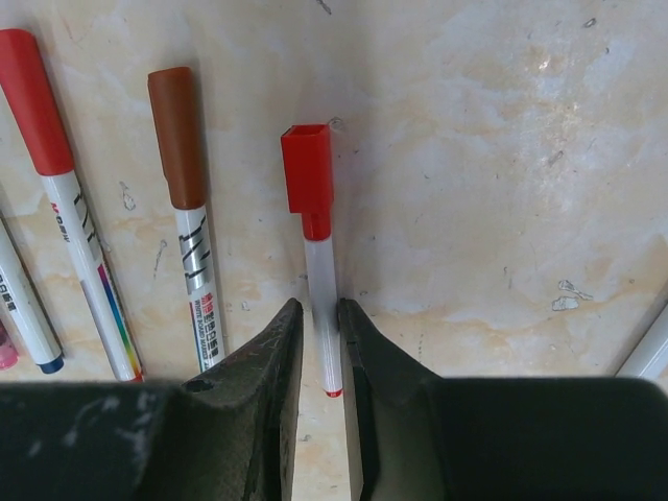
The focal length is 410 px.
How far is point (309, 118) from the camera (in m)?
0.120
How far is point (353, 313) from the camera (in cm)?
13.0
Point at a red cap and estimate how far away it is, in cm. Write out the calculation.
Location: (305, 143)
Edges: (287, 184), (332, 181)
Size in the image = √((332 − 287)² + (184 − 181)²) = 45 px
Physical size ≈ 1.3 cm
Distance = focal length × physical size / size in the image = 410 × 1.3 / 45 = 11.8 cm
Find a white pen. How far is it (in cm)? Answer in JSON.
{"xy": [17, 292], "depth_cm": 16.2}
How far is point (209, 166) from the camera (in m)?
0.132
